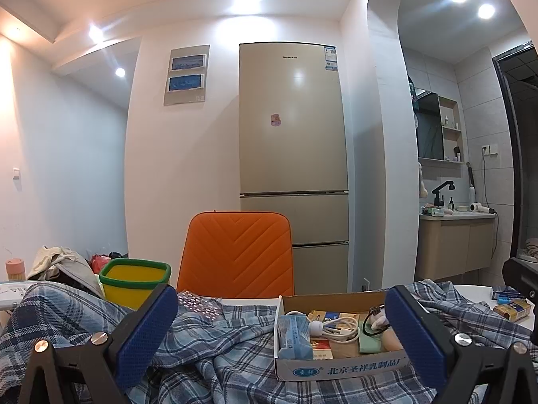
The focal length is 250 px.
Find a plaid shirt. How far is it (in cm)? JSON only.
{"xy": [211, 397], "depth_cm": 21.2}
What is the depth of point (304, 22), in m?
1.527
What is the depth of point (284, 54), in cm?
106.1
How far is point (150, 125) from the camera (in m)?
1.507
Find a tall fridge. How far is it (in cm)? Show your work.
Location: (292, 154)
Edge pixels: (240, 169), (346, 167)
Apparent size = √((346 − 240)² + (169 − 167)²) = 106 px
Physical size ≈ 50.3 cm
Distance = focal length × physical size / apparent size = 250 × 50.3 / 106 = 118.6 cm
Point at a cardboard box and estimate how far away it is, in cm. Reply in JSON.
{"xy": [292, 370], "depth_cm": 24.7}
